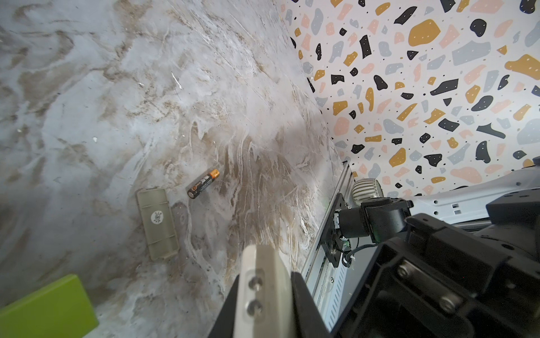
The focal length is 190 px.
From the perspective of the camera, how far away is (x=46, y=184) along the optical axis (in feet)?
0.406

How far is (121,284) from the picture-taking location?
13.9 cm

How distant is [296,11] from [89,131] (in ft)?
2.277

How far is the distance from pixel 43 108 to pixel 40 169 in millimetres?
41

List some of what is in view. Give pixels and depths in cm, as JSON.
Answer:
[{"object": "detached cover", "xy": [157, 224], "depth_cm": 16.7}, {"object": "green block", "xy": [46, 307], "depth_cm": 9.4}]

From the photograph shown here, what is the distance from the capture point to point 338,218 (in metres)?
0.441

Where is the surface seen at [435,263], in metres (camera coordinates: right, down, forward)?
(0.097, 0.045, 0.108)

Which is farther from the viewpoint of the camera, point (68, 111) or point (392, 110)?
point (392, 110)

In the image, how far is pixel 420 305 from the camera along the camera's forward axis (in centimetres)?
9.9

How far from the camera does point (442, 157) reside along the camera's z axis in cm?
58.7

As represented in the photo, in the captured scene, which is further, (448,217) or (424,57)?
(424,57)

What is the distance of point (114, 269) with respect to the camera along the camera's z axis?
0.139m

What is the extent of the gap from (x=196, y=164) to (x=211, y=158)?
0.076 feet

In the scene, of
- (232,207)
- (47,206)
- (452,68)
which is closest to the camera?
(47,206)

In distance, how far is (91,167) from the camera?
0.472 feet

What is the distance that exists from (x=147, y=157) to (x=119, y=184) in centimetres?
3.3

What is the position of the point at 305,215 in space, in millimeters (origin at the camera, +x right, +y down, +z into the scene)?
(77, 68, 369)

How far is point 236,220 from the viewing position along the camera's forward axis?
0.773 ft
